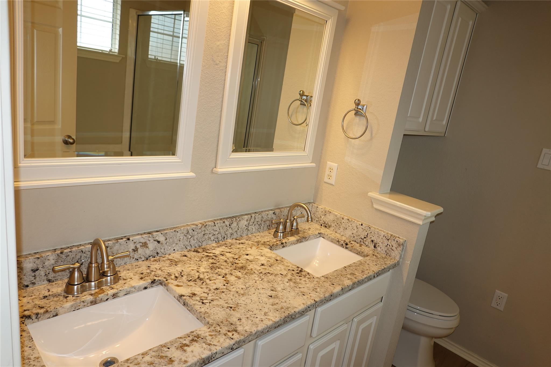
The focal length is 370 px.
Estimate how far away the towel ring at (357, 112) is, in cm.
182.9
